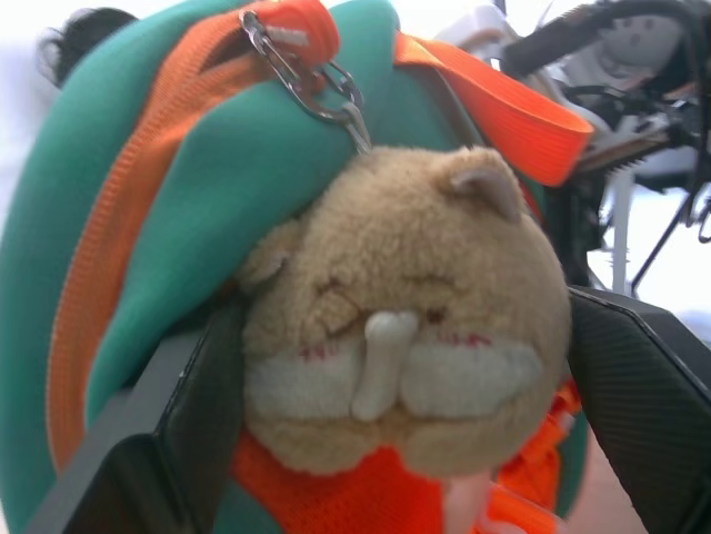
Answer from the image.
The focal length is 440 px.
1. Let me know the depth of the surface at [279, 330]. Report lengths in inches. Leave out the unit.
3.0
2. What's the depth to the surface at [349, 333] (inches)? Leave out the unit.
3.0
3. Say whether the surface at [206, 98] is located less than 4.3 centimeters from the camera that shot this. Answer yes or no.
no
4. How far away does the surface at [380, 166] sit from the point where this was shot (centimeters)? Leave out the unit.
8.4
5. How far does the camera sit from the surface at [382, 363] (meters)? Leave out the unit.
0.075
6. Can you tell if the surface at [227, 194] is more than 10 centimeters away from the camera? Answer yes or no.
no
